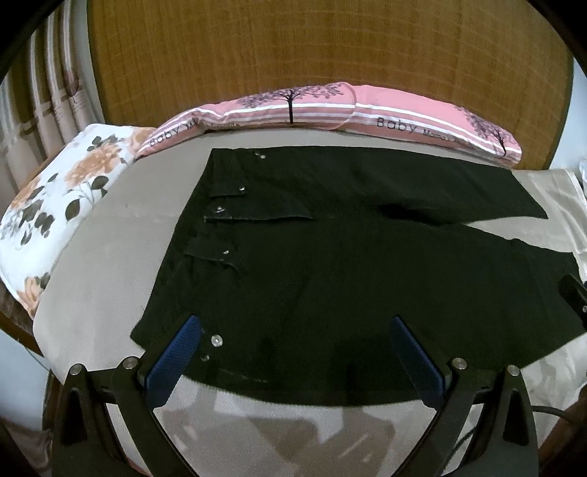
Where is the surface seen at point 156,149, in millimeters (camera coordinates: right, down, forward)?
(-361, -257, 477)

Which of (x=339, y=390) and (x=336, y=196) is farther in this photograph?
(x=336, y=196)

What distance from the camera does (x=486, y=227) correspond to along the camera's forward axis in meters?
0.263

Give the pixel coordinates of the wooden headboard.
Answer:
(294, 48)

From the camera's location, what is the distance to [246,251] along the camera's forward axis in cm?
24.0

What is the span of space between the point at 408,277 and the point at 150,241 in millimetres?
331

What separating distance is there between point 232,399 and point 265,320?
7.8 centimetres

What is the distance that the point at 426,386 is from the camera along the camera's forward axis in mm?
65

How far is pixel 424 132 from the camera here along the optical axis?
0.413m

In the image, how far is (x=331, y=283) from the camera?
0.214m

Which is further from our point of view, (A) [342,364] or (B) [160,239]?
(B) [160,239]

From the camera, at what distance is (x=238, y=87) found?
0.561m

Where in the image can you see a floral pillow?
(55, 206)

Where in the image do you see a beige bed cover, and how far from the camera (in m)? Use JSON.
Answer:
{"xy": [110, 264], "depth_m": 0.253}

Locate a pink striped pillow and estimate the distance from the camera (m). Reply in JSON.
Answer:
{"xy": [330, 110], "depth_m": 0.425}

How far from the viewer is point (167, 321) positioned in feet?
0.617

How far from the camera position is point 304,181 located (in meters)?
0.309

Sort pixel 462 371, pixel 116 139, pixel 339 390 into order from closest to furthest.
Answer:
pixel 462 371
pixel 339 390
pixel 116 139

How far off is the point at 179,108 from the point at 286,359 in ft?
2.703

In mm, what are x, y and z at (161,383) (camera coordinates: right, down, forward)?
(-51, 53, 66)

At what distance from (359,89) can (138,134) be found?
0.617 m
